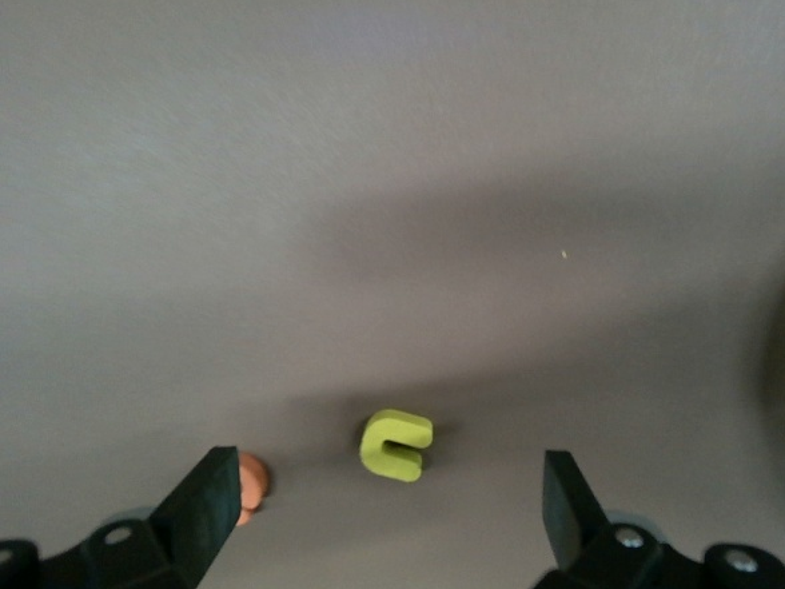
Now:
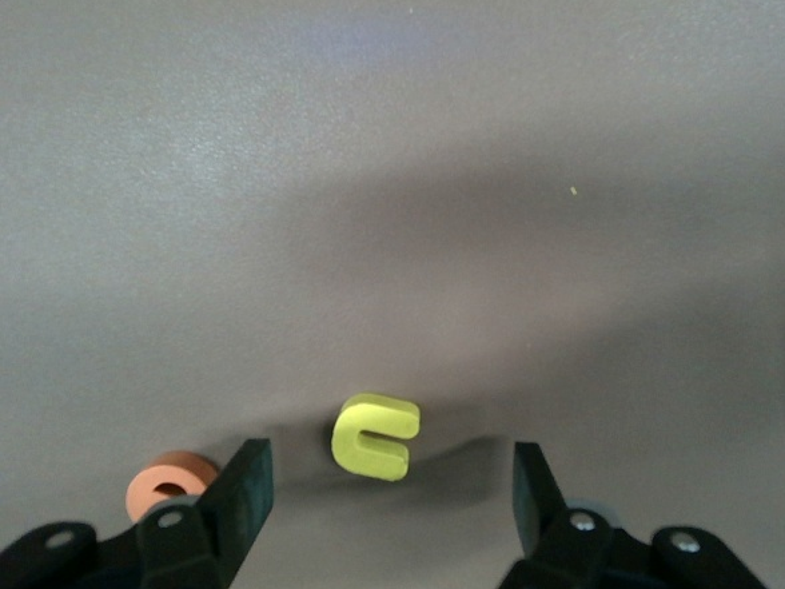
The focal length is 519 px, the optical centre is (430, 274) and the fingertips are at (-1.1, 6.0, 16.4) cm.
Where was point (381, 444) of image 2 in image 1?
[400, 452]
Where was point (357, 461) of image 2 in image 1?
[380, 464]
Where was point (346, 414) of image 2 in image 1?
[373, 426]
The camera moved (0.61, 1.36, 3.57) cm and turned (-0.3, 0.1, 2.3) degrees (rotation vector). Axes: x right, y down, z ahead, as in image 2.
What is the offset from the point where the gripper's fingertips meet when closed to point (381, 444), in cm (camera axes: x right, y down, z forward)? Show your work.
In image 1: (400, 452)
Lens distortion: small
With the camera's turn undone = (400, 452) rotated by (0.3, -0.1, -2.3) degrees = (406, 450)
Disparity in x = 406 − 381 = 25 px
Pixels from centre = 406 − 430 = -24 px
Depth = (focal length × move right − pixels from centre × move ahead) / disparity = (519 × 0.61 − (-24) × 3.57) / 25 = (316.59 − (-85.68)) / 25 = 402.27 / 25 = 16.1 cm
Right of the camera = (x − centre x) × depth / focal length = (381 − 430) × 16.1 / 519 = -1.5 cm
Down from the camera = (y − centre y) × depth / focal length = (444 − 274) × 16.1 / 519 = 5.3 cm
Offset = (right, down, depth) − fingertips = (-1.5, 5.3, 16.1) − (-1.1, 6.0, 16.4) = (-0.4, -0.7, -0.3) cm
Would closing now pinch that exact spot? yes
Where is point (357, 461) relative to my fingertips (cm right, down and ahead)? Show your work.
In image 1: (380, 464)
Lens distortion: small
With the camera's turn undone = (380, 464) rotated by (0.3, -0.1, -2.3) degrees = (387, 463)
Disparity in x = 387 − 357 = 30 px
Pixels from centre = 387 − 430 = -43 px
Depth = (focal length × move right − pixels from centre × move ahead) / disparity = (519 × 0.61 − (-43) × 3.57) / 30 = (316.59 − (-153.51)) / 30 = 470.1 / 30 = 15.7 cm
Right of the camera = (x − centre x) × depth / focal length = (357 − 430) × 15.7 / 519 = -2.2 cm
Down from the camera = (y − centre y) × depth / focal length = (461 − 274) × 15.7 / 519 = 5.7 cm
Offset = (right, down, depth) − fingertips = (-2.2, 5.7, 15.7) − (-1.1, 6.0, 16.4) = (-1.1, -0.3, -0.7) cm
Would closing now pinch that exact spot? yes
